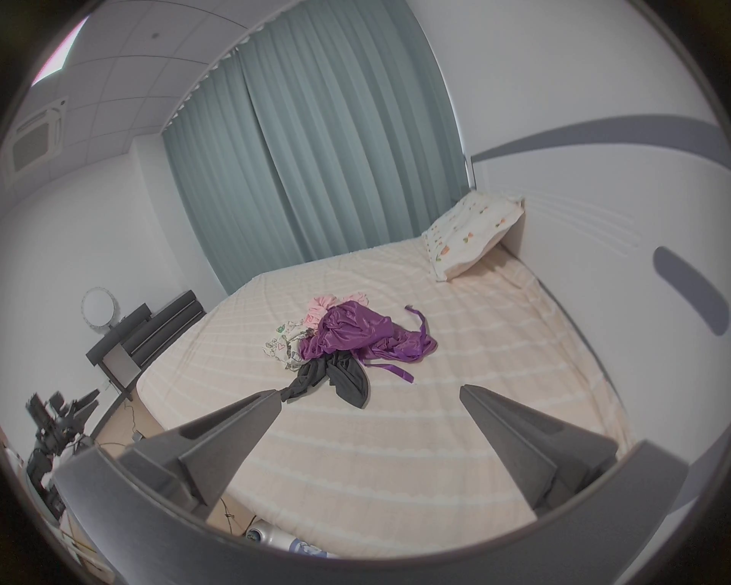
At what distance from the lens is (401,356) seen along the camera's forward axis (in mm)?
450

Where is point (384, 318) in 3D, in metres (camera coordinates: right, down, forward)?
(0.054, 0.072, 0.538)

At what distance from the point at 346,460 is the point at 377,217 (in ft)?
5.387

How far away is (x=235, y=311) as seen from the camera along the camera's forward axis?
3.828 ft

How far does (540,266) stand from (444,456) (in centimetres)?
57.5

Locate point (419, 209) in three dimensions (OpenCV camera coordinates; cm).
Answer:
(45.5, -68.7, 152.7)

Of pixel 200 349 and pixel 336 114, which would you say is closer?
pixel 200 349

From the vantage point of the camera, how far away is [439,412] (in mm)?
328

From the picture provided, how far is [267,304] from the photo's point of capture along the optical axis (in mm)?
1090

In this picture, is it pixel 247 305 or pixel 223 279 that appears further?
pixel 223 279

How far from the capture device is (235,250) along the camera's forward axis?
224.4 centimetres

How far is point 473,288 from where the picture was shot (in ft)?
2.046

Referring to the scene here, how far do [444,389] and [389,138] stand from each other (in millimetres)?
1648

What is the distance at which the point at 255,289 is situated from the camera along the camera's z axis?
57.27 inches

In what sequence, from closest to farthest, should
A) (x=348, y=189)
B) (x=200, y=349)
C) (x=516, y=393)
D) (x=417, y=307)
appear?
(x=516, y=393) < (x=417, y=307) < (x=200, y=349) < (x=348, y=189)

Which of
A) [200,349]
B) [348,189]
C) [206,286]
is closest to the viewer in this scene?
[200,349]

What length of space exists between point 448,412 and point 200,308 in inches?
124.08

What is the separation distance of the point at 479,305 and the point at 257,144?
2.212 meters

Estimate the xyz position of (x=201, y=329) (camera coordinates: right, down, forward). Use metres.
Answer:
(-1.093, 0.245, 1.074)

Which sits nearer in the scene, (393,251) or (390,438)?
(390,438)

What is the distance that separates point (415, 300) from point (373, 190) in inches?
47.85

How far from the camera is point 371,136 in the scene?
50.40 inches

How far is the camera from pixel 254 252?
218.2cm
